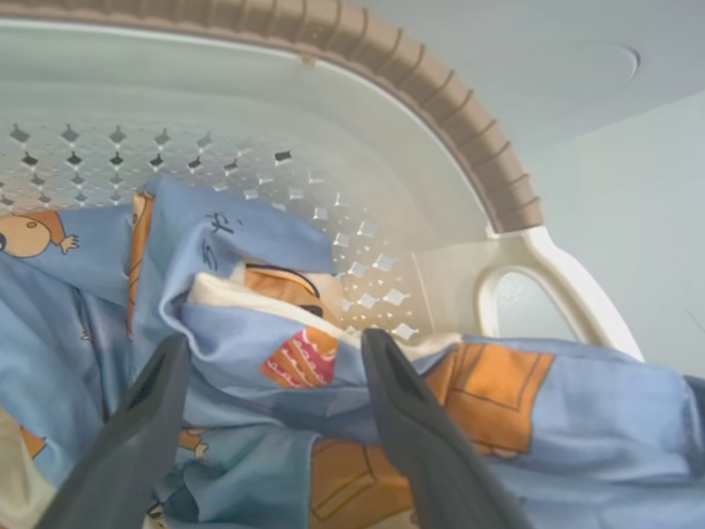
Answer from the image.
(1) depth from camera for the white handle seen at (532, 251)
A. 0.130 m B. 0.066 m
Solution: A. 0.130 m
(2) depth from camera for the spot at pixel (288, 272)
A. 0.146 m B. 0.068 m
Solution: A. 0.146 m
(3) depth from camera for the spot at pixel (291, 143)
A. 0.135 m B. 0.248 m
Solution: A. 0.135 m
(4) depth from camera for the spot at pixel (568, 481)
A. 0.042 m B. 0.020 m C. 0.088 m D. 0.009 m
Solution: C. 0.088 m
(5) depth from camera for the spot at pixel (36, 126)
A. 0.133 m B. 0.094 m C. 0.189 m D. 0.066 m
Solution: B. 0.094 m
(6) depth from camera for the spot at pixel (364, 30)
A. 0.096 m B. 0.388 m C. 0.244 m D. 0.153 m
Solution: A. 0.096 m
